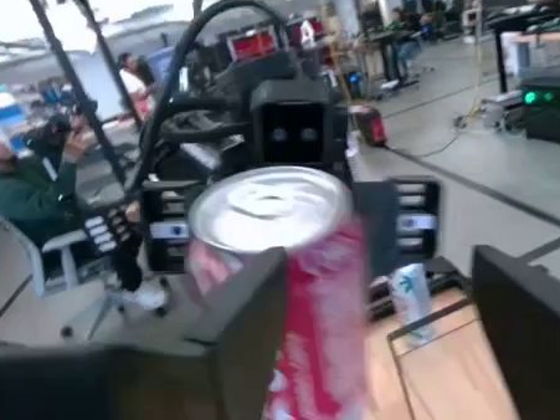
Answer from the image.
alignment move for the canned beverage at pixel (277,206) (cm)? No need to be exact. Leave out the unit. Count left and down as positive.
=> 3, 0
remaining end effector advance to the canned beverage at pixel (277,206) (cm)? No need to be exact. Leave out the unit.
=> 4
